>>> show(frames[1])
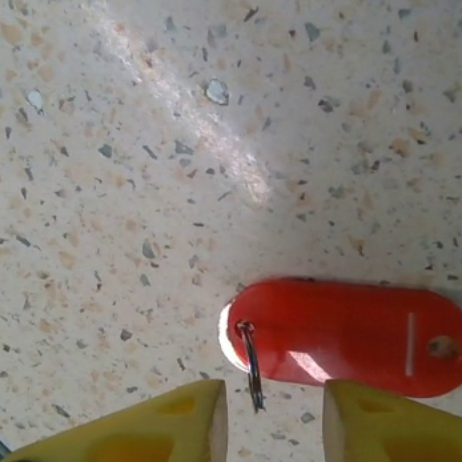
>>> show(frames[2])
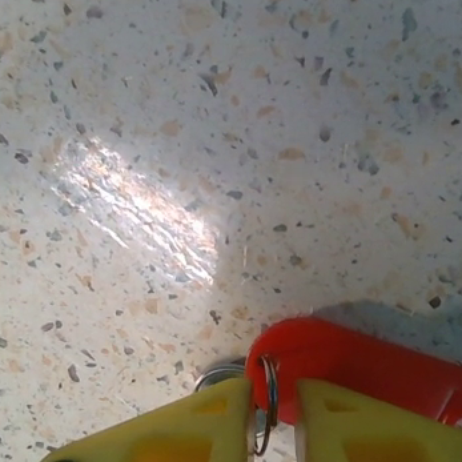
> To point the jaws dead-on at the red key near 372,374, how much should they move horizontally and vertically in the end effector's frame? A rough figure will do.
right 17 mm and up 5 mm
